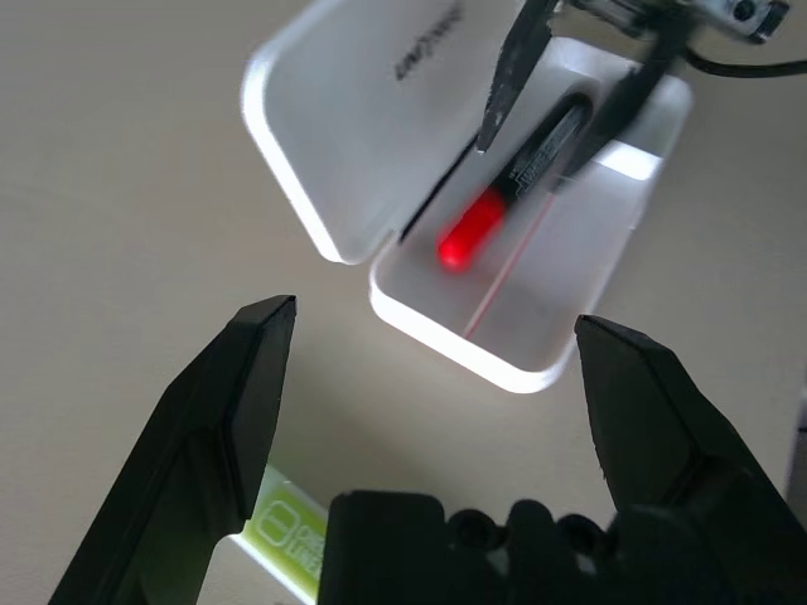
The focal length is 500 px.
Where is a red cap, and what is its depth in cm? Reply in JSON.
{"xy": [458, 246], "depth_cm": 20.9}
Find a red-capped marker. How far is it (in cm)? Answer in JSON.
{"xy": [481, 221], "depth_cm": 21.4}
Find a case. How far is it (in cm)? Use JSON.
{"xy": [362, 97], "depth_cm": 18.2}
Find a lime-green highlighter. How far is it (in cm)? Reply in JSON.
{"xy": [284, 532], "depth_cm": 15.7}
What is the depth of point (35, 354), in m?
0.204
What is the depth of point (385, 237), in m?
0.210
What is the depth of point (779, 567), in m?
0.064
